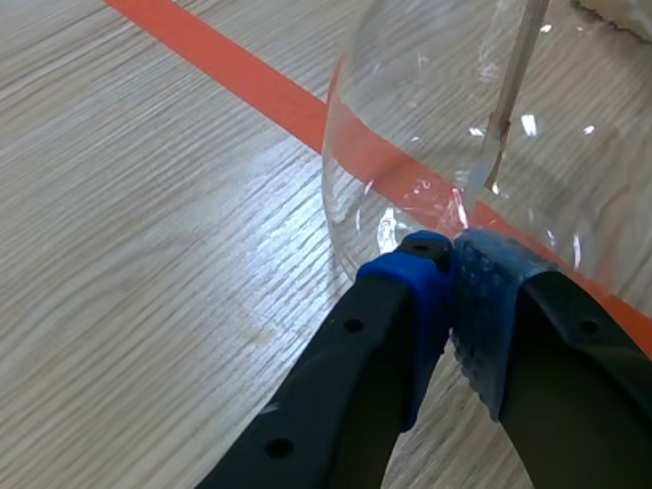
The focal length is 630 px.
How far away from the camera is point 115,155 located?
226 millimetres

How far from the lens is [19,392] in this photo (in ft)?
0.592

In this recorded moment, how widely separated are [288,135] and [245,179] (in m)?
0.025

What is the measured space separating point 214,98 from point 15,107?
71 millimetres

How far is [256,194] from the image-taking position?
0.216 m

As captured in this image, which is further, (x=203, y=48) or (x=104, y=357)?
(x=203, y=48)

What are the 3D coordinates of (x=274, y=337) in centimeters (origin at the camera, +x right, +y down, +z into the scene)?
(-1.5, 2.7, 18.7)

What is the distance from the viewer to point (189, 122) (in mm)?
234

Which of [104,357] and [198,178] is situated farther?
[198,178]

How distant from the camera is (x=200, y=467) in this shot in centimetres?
16.8

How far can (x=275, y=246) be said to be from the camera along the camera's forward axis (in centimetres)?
20.4

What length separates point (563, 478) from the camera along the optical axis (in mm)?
90

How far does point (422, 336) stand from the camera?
11.1 cm

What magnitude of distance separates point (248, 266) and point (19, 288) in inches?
2.64

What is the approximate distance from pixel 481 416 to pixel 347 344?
9.9cm

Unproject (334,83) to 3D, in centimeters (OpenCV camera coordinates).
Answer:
(0.4, -6.0, 23.3)

